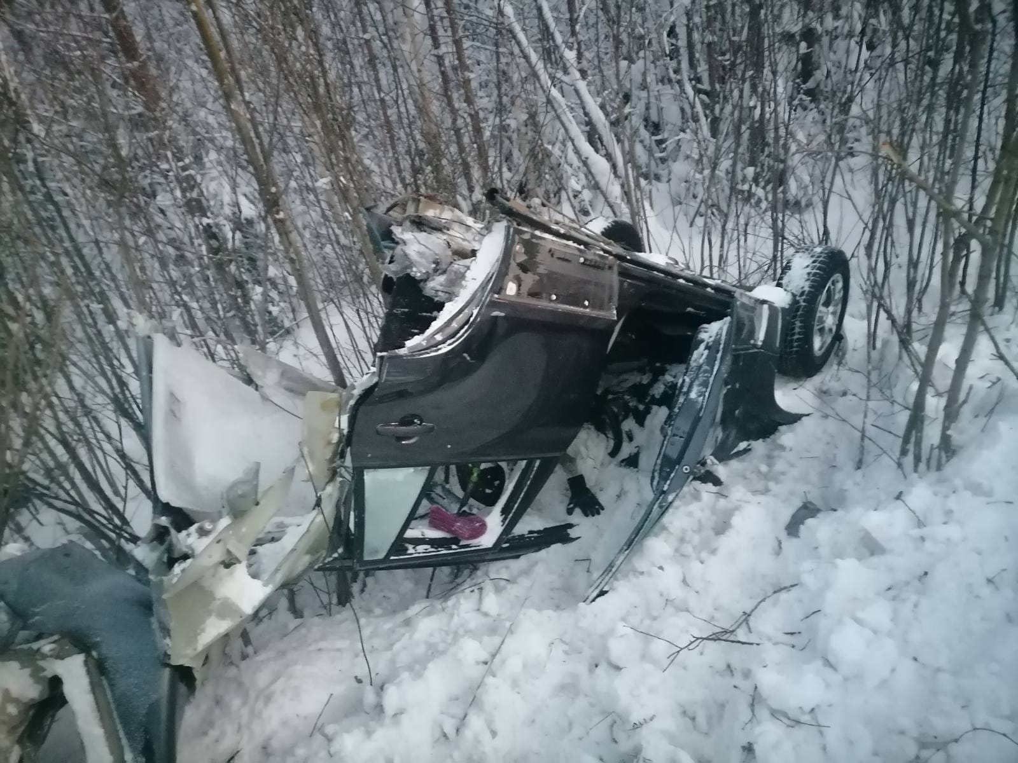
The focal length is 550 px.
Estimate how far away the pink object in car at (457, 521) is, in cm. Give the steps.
Edge pixels: (427, 517), (486, 531)
Actual size ≈ 28.7 cm
Size in the image = √((486 - 427)² + (531 - 517)²) = 61 px
Distance = focal length × actual size / size in the image = 550 × 28.7 / 61 = 258.8 cm
